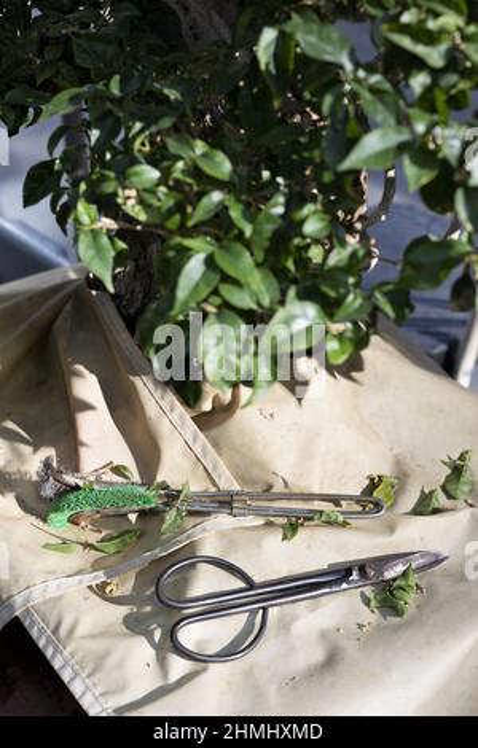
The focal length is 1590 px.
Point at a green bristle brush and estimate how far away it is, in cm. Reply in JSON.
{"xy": [160, 497], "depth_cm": 95.2}
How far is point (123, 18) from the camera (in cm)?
91.0
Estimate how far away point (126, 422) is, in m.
1.00
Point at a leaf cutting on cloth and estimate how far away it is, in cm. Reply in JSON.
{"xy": [395, 594], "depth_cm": 90.7}
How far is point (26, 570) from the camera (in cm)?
91.9
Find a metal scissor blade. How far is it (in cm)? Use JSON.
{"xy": [402, 564], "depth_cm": 91.7}
